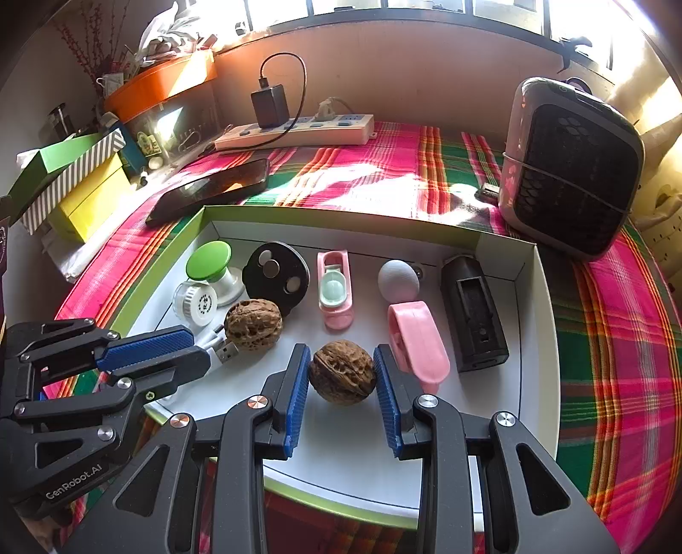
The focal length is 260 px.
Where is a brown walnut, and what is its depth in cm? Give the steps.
Pixel: (342, 370)
Endpoints: (320, 395), (365, 350)
Size in the image = √((365 − 320)² + (395 − 350)²) = 64 px
Real size ≈ 2.8 cm
Distance = focal length × real size ÷ size in the image = 260 × 2.8 ÷ 64 = 11.4 cm
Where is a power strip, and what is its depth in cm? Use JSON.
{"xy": [351, 128], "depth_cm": 29.3}
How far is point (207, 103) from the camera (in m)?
0.420
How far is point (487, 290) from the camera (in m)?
0.123
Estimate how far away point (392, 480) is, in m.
0.092
